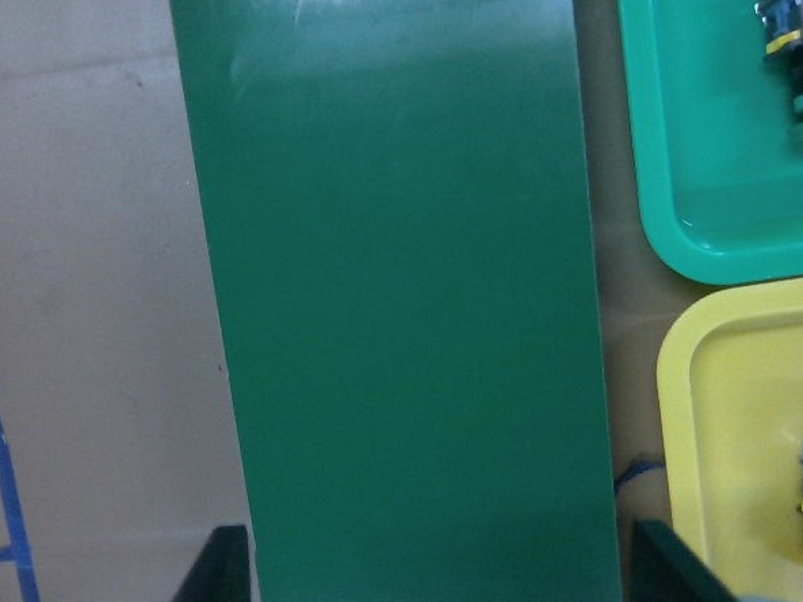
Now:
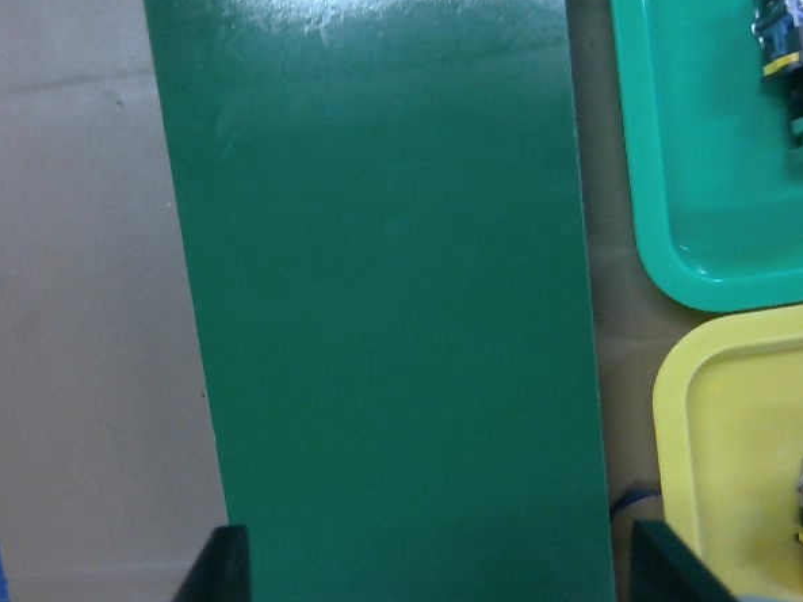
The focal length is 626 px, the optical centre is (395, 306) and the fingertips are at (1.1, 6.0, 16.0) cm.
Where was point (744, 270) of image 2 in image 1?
[746, 244]
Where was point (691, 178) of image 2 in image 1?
[695, 155]
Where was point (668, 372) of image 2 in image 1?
[671, 347]
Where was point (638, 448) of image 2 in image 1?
[643, 421]
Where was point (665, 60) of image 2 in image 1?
[670, 40]
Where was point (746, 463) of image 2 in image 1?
[749, 437]
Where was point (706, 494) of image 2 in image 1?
[709, 468]
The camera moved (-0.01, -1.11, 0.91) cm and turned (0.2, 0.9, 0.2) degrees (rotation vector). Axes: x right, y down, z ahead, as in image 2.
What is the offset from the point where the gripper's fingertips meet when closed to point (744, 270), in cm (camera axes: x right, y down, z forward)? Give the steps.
Match in image 1: (746, 244)
Lens distortion: small
Corrected for the turn = (746, 244) rotated by (-0.2, -0.9, -0.2) degrees = (733, 246)
Parallax in y = 246 - 270 = -24 px
Pixels from centre = 246 - 306 = -60 px
Depth = (focal length * move down - pixels from centre * move ahead) / parallax = (626 * (-1.11) - (-60) * 0.91) / (-24) = (-694.86 - (-54.6)) / (-24) = -640.26 / (-24) = 26.7 cm
Right of the camera = (x - centre x) * depth / focal length = (744 - 395) * 26.7 / 626 = 14.9 cm
Down from the camera = (y - centre y) * depth / focal length = (270 - 306) * 26.7 / 626 = -1.5 cm
Offset = (right, down, depth) - fingertips = (14.9, -1.5, 26.7) - (1.1, 6.0, 16.0) = (13.8, -7.5, 10.7) cm
Between the fingers? no
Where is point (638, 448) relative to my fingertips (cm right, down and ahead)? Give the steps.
Match in image 1: (643, 421)
Lens distortion: small
Corrected for the turn = (643, 421) rotated by (-0.2, -0.9, -0.2) degrees = (632, 422)
Parallax in y = 422 - 448 = -26 px
Pixels from centre = 422 - 306 = 116 px
Depth = (focal length * move down - pixels from centre * move ahead) / parallax = (626 * (-1.11) - 116 * 0.91) / (-26) = (-694.86 - 105.56) / (-26) = -800.42 / (-26) = 30.8 cm
Right of the camera = (x - centre x) * depth / focal length = (638 - 395) * 30.8 / 626 = 12.0 cm
Down from the camera = (y - centre y) * depth / focal length = (448 - 306) * 30.8 / 626 = 7.0 cm
Offset = (right, down, depth) - fingertips = (12.0, 7.0, 30.8) - (1.1, 6.0, 16.0) = (10.9, 1.0, 14.8) cm
Between the fingers? no
